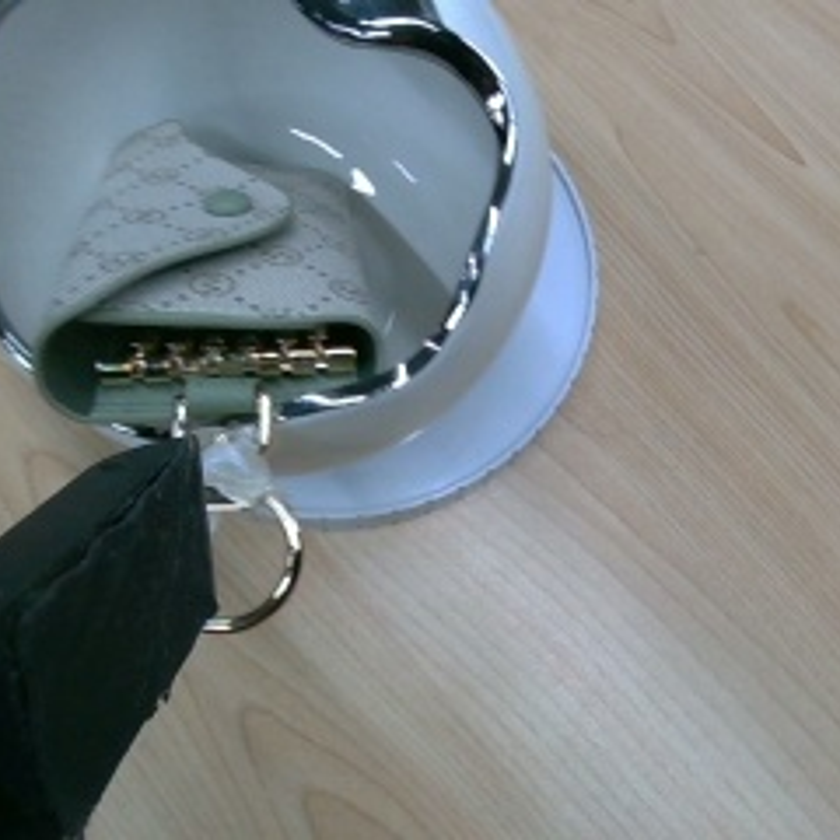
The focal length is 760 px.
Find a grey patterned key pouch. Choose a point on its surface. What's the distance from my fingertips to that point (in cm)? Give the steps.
Where the fingertips would meet: at (541, 463), depth ≈ 11.2 cm
Grey patterned key pouch: at (211, 306), depth ≈ 14.3 cm
Forward = object depth - fingertip depth = 14.3 - 11.2 = 3.1 cm
Right of the fingertips ≈ -5.9 cm
Down from the fingertips ≈ -2.8 cm
Total distance = sqrt(forward^2 + right^2 + down^2) = sqrt(3.1^2 + (-5.9)^2 + (-2.8)^2) = 7.2 cm
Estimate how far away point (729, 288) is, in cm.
27.1
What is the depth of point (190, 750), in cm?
20.3
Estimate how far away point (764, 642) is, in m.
0.233
